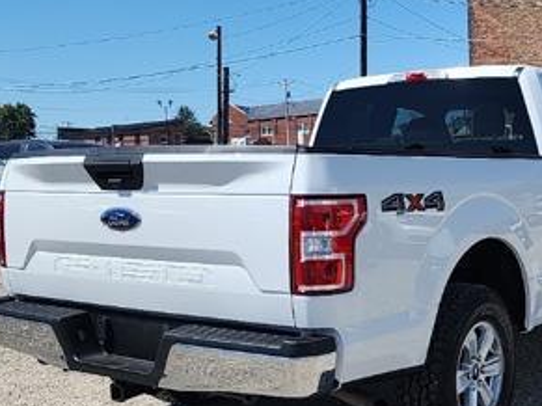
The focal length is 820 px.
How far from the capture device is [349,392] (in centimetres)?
335

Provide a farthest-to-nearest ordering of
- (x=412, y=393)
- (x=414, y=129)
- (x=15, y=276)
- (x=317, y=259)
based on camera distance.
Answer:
(x=414, y=129)
(x=15, y=276)
(x=412, y=393)
(x=317, y=259)

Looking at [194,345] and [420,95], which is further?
[420,95]

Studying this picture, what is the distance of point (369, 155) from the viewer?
3209 millimetres

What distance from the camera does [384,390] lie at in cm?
343

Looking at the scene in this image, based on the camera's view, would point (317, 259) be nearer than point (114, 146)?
Yes

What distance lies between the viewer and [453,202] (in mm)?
3618

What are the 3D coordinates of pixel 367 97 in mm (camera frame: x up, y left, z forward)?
(698, -644, 5430)

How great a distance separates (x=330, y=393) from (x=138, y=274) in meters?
1.00

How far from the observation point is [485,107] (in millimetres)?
4951

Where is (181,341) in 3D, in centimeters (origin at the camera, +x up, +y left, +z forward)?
(-54, 34, 324)

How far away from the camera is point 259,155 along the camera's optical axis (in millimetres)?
3130

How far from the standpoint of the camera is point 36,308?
4000 mm

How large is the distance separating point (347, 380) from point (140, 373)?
876 millimetres

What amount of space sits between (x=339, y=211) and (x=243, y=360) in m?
0.65

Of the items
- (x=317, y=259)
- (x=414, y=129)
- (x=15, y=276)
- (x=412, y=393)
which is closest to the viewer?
(x=317, y=259)

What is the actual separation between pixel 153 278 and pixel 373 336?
0.96 metres

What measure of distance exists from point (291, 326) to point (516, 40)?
28.6 metres

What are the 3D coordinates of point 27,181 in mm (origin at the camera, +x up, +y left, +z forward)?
(99, 1149, 4162)

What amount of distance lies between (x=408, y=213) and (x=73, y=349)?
1.57 meters

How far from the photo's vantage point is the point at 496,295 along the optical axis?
12.8 feet

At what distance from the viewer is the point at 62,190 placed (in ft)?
13.0

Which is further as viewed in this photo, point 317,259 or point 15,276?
point 15,276
